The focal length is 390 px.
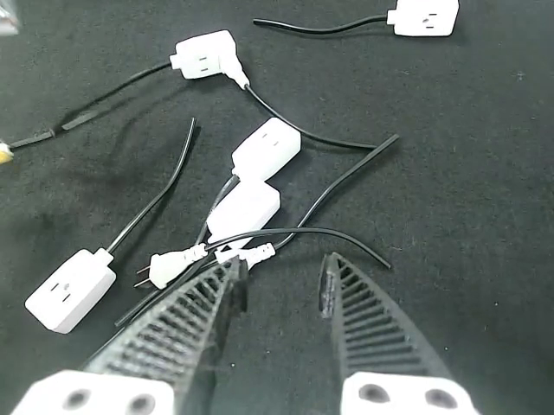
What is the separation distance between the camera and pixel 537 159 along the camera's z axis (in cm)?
27.4

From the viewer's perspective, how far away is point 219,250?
10.41 inches

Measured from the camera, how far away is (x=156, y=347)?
91mm

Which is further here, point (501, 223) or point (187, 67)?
point (187, 67)

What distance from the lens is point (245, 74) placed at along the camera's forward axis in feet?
1.14

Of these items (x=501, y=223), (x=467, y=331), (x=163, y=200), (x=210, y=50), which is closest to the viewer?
(x=467, y=331)

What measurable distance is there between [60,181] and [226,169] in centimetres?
13.4

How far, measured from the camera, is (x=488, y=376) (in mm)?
218

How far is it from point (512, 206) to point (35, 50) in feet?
1.47

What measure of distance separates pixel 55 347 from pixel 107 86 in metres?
0.23

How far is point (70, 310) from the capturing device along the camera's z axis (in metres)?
0.24

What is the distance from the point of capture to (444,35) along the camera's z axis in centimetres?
34.0

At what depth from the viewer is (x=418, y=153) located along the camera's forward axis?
288 millimetres

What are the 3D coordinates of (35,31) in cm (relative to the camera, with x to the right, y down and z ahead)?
(-24.8, -18.0, 41.3)

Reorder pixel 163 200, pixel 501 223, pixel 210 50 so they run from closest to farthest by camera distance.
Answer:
1. pixel 501 223
2. pixel 163 200
3. pixel 210 50

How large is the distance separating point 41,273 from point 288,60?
0.850 ft

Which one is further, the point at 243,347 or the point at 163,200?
the point at 163,200

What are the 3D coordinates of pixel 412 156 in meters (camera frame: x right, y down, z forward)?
(0.102, -0.033, 0.287)

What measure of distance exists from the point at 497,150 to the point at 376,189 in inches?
3.58

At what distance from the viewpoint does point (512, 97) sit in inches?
11.84

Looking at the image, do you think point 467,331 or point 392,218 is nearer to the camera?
point 467,331

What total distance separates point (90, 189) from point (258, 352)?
0.18 metres

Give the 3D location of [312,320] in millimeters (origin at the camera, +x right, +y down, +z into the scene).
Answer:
(24, 72, 242)
